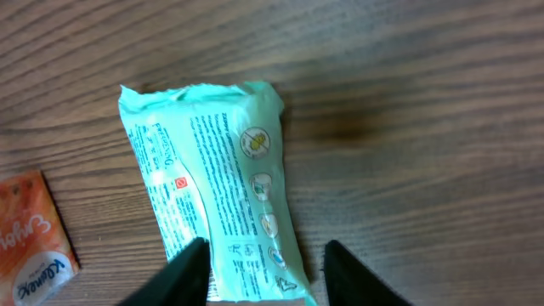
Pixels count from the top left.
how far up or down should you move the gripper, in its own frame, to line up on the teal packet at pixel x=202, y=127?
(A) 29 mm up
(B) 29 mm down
(A)
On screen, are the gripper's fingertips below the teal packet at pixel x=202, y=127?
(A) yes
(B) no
(A)
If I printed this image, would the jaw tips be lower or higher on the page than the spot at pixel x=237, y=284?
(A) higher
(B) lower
(A)
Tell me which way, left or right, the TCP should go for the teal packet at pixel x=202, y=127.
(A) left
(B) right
(A)
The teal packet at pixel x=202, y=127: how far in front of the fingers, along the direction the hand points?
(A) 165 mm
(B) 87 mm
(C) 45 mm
(C)
